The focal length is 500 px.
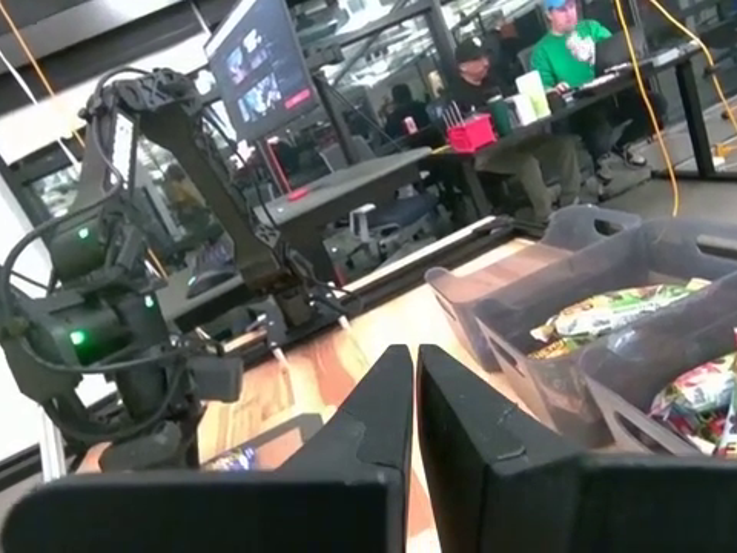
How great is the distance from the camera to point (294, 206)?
4.252 feet

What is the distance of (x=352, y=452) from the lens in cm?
6.1

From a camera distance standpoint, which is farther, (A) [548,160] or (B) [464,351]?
(A) [548,160]

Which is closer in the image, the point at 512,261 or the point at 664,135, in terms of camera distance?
the point at 512,261

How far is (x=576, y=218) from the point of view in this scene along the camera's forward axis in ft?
1.939

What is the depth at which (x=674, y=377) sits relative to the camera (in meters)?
0.311

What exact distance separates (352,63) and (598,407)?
3464 millimetres

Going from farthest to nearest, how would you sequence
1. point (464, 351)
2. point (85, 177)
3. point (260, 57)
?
point (260, 57)
point (464, 351)
point (85, 177)

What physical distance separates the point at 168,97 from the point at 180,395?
1.121ft

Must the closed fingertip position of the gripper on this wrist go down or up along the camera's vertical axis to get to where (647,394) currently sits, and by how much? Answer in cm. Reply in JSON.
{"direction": "down", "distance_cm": 5.4}

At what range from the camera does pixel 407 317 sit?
698mm

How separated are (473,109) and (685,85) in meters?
1.281

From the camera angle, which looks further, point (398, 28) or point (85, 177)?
point (398, 28)

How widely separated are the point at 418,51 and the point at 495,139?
136.3 centimetres

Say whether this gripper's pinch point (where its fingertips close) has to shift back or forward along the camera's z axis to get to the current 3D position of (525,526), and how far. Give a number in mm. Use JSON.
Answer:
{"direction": "back", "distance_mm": 60}

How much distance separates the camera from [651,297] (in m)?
0.385

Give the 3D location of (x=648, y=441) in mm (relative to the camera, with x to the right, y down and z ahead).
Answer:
(146, 86, 258)

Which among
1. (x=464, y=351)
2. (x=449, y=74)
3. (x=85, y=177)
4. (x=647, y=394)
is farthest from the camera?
(x=449, y=74)

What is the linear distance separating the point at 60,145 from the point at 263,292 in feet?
11.111

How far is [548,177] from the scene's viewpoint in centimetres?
314.1

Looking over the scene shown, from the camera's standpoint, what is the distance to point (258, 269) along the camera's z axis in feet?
2.333

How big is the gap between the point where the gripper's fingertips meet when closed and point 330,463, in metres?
0.053

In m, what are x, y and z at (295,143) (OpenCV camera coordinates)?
(-0.472, -0.860, 3.222)

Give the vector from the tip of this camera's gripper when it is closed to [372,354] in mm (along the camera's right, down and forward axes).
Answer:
(-5, 79, 522)

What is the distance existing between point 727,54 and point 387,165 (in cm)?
376.7

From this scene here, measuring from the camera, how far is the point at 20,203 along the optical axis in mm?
3402

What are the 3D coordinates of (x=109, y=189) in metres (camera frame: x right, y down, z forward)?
(-0.237, -0.079, 0.452)
